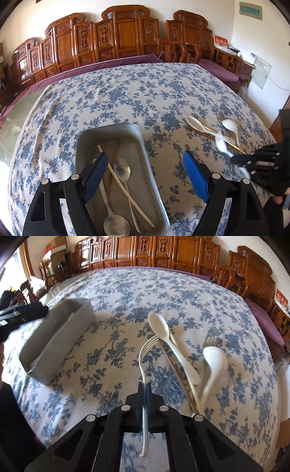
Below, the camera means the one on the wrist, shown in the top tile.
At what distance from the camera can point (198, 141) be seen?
0.255 meters

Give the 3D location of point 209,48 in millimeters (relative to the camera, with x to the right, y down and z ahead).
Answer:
(873, -966, 1206)

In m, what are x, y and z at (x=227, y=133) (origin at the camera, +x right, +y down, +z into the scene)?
(0.237, 0.044, 0.268)

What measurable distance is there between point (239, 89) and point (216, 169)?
66.53 inches

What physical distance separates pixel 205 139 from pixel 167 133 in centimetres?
10.1

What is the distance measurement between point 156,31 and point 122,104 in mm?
1167

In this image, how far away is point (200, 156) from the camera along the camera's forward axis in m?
0.225

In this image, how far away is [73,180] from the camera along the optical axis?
0.064 meters

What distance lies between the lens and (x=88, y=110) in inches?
12.81

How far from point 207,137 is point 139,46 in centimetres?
118.4

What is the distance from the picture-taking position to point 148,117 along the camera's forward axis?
0.312 metres

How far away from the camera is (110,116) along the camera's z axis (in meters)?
0.312

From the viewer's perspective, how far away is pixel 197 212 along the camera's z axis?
140mm

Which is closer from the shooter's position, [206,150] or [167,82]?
[206,150]

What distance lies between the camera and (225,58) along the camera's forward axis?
1037 millimetres

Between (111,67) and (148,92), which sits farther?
(111,67)

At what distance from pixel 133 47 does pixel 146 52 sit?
15.1 centimetres

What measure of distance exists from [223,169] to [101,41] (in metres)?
1.355

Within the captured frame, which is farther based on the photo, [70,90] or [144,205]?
[70,90]

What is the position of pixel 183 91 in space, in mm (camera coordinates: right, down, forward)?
(144, -100, 411)

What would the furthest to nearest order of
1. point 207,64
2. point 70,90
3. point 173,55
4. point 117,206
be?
point 207,64, point 173,55, point 70,90, point 117,206

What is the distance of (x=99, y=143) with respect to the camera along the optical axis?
0.780 ft

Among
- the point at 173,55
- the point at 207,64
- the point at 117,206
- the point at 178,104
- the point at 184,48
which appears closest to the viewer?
the point at 117,206
